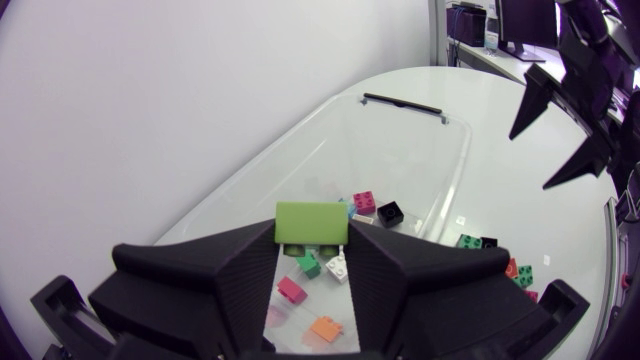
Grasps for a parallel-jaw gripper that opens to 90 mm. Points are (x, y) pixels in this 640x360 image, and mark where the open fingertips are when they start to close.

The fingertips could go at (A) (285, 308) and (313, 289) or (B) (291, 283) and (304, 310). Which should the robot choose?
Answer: A

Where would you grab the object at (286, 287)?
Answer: [[283, 305], [305, 282]]

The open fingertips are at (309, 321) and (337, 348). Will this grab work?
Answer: Yes

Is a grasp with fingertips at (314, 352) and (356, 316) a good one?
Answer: Yes

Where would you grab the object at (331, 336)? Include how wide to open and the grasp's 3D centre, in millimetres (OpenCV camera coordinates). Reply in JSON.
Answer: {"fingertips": [[313, 317], [346, 341]], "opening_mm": 54, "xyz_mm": [24, 210, 229]}

